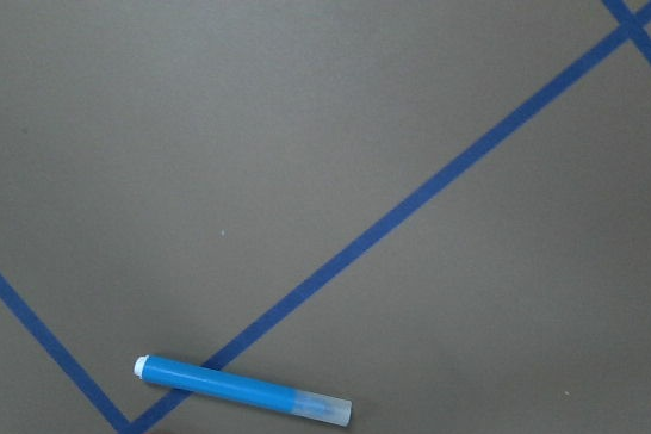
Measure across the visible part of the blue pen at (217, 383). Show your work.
Actual size: about 13.3 cm
Edge pixels: (134, 365), (350, 414)
Size in pixels = sqrt((350 - 134)^2 + (414 - 365)^2) = 221 px
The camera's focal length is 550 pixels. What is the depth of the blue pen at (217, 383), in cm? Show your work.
Distance from the camera = focal length * actual size / size in pixels = 550 * 13.3 / 221 = 33.1 cm
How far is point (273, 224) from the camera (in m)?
0.34
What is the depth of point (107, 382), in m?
0.34
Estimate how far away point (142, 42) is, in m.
0.34
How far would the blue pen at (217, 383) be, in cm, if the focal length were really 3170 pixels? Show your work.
Distance from the camera = focal length * actual size / size in pixels = 3170 * 13.3 / 221 = 190.8 cm
